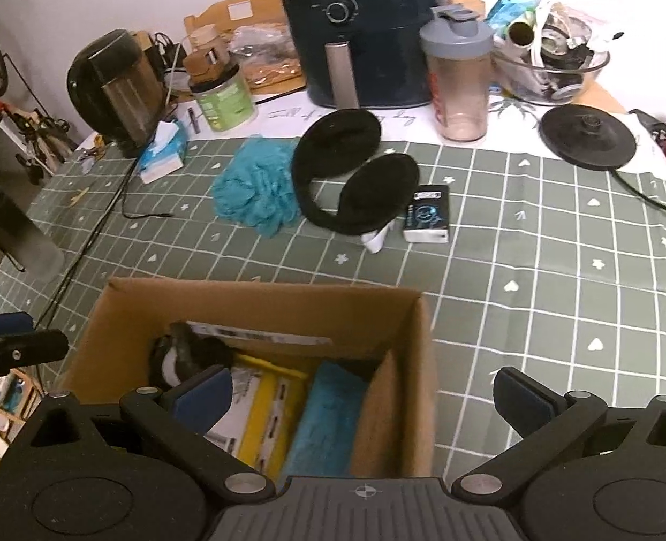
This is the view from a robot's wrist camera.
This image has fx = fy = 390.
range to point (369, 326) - 26 centimeters
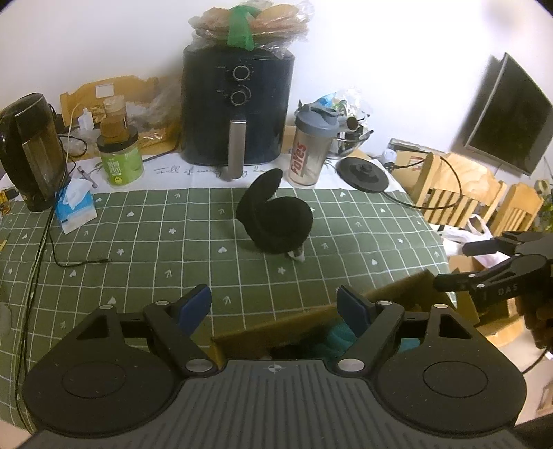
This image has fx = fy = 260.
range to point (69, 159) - 54 centimeters
